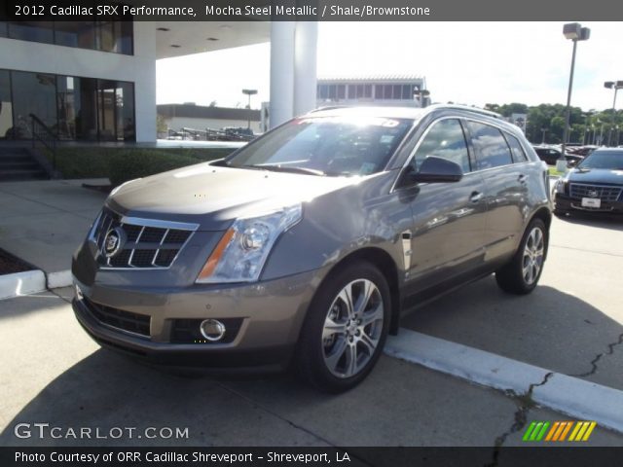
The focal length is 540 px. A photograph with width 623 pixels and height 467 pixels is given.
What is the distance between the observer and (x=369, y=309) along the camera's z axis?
11.5ft

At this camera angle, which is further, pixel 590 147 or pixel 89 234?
pixel 590 147

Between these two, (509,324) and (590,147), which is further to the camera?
(590,147)

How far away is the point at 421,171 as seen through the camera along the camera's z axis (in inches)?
145

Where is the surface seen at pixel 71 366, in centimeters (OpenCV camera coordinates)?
(-161, 89, 362)

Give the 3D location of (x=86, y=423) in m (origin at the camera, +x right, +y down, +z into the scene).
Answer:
(-1.24, 1.05, 2.98)

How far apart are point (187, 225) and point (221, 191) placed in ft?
1.62

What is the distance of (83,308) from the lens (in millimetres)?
3266

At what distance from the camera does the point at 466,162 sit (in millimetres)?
4512

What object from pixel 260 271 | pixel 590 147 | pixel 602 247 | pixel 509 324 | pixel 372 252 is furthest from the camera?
pixel 590 147

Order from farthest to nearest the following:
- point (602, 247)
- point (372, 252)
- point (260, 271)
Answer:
point (602, 247) → point (372, 252) → point (260, 271)

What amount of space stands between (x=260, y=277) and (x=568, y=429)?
6.40ft

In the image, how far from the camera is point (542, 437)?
2988mm

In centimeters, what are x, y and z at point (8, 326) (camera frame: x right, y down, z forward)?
(-237, 73, 423)

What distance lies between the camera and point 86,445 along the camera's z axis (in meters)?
2.80

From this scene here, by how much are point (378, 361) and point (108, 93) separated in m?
20.8

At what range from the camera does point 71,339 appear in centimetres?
404

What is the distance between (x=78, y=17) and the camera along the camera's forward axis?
798 inches

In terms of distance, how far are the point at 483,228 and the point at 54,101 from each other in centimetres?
1967

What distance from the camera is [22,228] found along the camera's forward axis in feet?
24.3

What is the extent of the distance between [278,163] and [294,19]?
12822 mm

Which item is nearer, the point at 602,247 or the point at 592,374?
the point at 592,374

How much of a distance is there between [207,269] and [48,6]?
20294 mm
